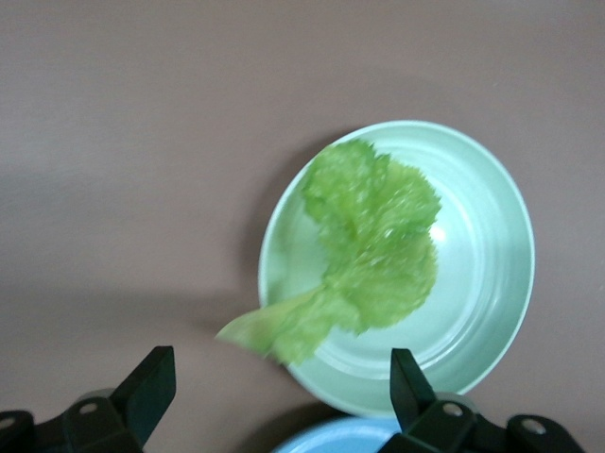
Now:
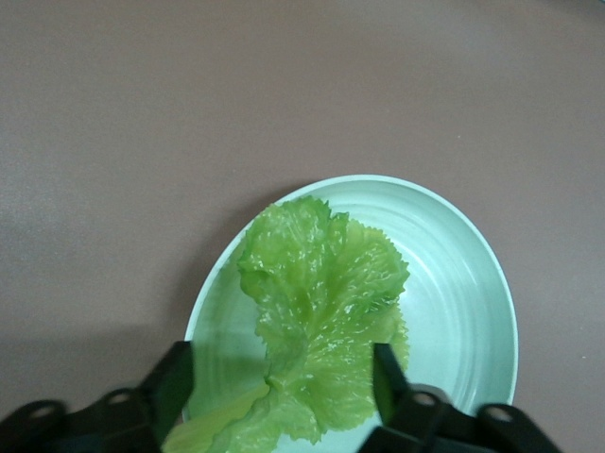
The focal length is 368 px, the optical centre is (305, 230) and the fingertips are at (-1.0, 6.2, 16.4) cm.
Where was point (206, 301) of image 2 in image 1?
[277, 222]
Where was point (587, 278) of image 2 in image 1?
out of view
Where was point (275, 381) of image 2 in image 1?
[330, 282]
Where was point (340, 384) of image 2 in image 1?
[379, 292]
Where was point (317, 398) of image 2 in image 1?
[360, 301]
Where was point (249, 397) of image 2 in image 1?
[311, 291]
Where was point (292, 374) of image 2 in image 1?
[343, 280]
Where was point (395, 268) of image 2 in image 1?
[428, 201]
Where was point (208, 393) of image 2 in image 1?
[279, 289]
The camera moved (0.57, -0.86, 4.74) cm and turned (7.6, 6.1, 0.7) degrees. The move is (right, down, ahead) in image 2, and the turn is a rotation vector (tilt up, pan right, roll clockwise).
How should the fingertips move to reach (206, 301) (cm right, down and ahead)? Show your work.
Same point in image 1: (277, 222)
Lens distortion: small
With the camera's turn undone = (277, 222) rotated by (-7.6, -6.1, -0.7) degrees = (237, 272)
Disparity in x = 237 - 206 = 31 px
Pixels from centre = 237 - 305 = -68 px
Depth = (focal length * move right - pixels from centre * move ahead) / disparity = (368 * 0.57 - (-68) * 4.74) / 31 = (209.76 - (-322.32)) / 31 = 532.08 / 31 = 17.2 cm
Right of the camera = (x - centre x) * depth / focal length = (206 - 305) * 17.2 / 368 = -4.6 cm
Down from the camera = (y - centre y) * depth / focal length = (301 - 230) * 17.2 / 368 = 3.3 cm
From the fingertips = (right, down, depth) - fingertips = (-4.6, 3.3, 17.2) - (-1.0, 6.2, 16.4) = (-3.6, -2.9, 0.8) cm
Is that point where the fingertips would close? no
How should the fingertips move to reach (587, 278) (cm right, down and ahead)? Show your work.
Same point in image 1: out of view, so can't triangulate
Depth: about 28.5 cm
Right of the camera: about 22.1 cm
Down from the camera: about 3.8 cm
From the fingertips = (right, down, depth) - fingertips = (22.1, 3.8, 28.5) - (-1.0, 6.2, 16.4) = (23.1, -2.4, 12.1) cm
Is that point where the fingertips would close? no
